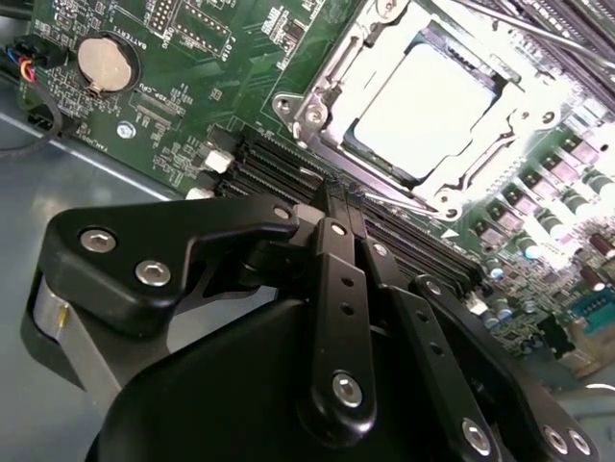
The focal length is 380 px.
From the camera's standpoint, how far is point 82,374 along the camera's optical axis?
2.75 inches

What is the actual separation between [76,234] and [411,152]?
0.13 metres

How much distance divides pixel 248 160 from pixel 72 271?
0.11 metres

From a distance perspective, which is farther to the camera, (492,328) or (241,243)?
(492,328)

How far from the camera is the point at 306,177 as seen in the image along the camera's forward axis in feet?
0.57

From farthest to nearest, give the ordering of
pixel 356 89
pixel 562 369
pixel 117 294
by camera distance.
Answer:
pixel 562 369 → pixel 356 89 → pixel 117 294

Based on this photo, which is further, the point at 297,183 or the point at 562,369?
the point at 562,369

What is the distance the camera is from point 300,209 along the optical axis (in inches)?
5.16

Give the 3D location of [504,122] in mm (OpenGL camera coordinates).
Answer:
(82, 44, -156)

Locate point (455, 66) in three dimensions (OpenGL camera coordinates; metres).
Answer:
(0.055, 0.059, -0.139)

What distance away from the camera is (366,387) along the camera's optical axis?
0.07 metres

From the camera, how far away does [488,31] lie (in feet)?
0.45

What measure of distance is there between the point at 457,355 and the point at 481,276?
0.11m

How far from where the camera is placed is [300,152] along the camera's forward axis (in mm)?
167

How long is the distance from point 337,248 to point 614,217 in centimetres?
15.9

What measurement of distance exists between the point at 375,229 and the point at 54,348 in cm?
14.2

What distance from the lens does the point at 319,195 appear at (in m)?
0.15

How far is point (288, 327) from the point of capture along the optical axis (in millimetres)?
80

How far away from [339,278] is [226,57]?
10.3cm

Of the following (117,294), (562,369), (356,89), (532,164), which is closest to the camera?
(117,294)

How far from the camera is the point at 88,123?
16.3cm

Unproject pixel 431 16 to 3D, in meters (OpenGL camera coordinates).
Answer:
(0.044, 0.074, -0.132)

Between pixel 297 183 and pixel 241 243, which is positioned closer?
pixel 241 243
